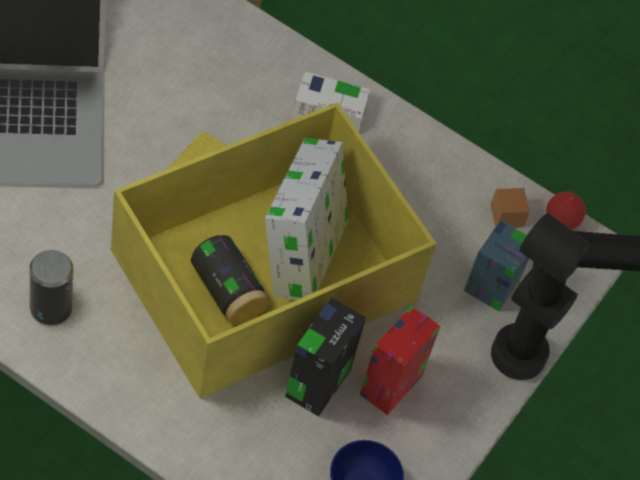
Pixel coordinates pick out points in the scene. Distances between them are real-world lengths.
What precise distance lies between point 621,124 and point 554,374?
2.329 ft

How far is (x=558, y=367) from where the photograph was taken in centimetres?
382.1

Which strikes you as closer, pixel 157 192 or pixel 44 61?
pixel 157 192

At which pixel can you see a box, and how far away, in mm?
(329,94), 3051 mm

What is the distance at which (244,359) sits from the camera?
8.973 feet

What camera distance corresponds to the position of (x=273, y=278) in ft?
9.154

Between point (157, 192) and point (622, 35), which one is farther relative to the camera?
point (622, 35)

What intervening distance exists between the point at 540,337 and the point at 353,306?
0.959ft

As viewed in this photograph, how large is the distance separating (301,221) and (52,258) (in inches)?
15.00

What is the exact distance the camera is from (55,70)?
10.023 feet

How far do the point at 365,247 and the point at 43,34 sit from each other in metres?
0.648

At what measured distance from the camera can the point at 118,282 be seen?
285.8 centimetres

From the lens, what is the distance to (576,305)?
294.5cm

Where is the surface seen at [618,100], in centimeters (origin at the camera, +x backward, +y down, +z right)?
(-424.2, -32.8, 70.2)

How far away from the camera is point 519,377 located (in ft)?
9.327

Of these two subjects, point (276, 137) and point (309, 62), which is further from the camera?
point (309, 62)

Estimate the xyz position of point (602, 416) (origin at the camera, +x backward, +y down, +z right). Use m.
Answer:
(-3.770, 0.369, 0.591)

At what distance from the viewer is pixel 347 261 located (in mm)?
2931
